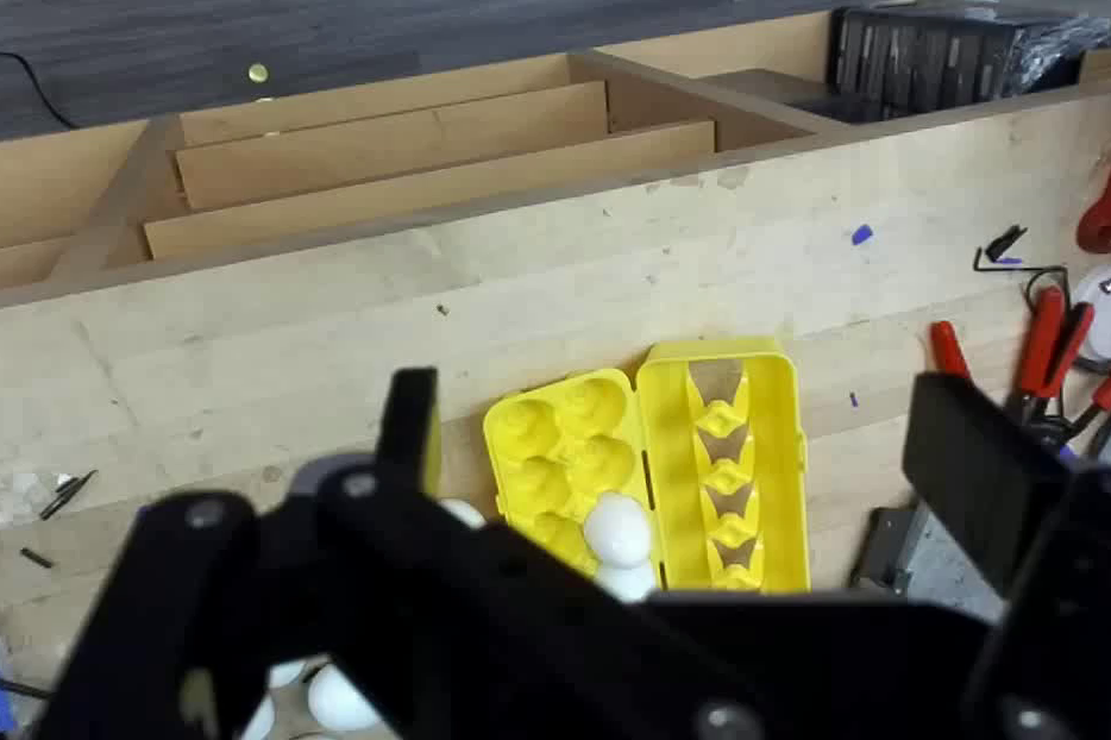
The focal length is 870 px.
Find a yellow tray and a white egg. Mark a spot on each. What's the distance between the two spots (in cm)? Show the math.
Yellow tray: pixel (701, 458), depth ≈ 62.2 cm
White egg: pixel (616, 527), depth ≈ 59.6 cm
Offset across the image ≈ 7.6 cm
Depth offset = 62.2 - 59.6 = 2.6 cm
Distance = √(offset across the image² + depth offset²) = √(7.6² + 2.6²) = 8.0 cm
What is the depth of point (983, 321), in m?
0.677
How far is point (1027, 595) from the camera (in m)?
0.089
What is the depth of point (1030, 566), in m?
0.094
